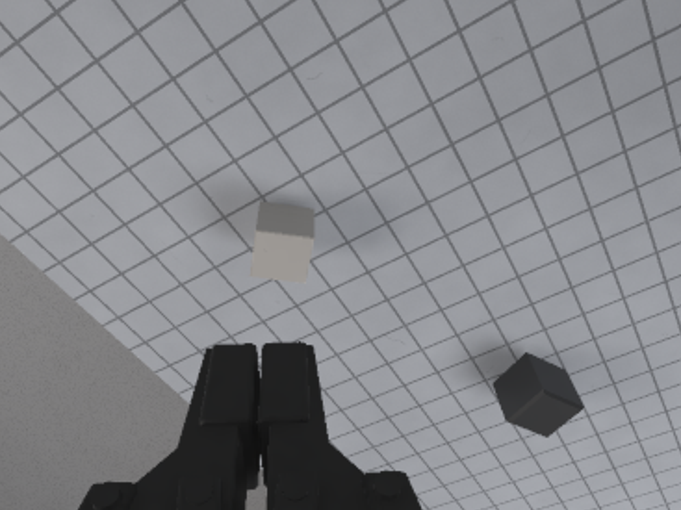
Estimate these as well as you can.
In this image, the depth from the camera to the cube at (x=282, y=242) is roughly 21 cm.
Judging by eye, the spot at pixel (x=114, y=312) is 26 cm from the camera.
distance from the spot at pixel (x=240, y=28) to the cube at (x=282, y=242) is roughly 8 cm
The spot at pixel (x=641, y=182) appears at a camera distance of 23 cm.
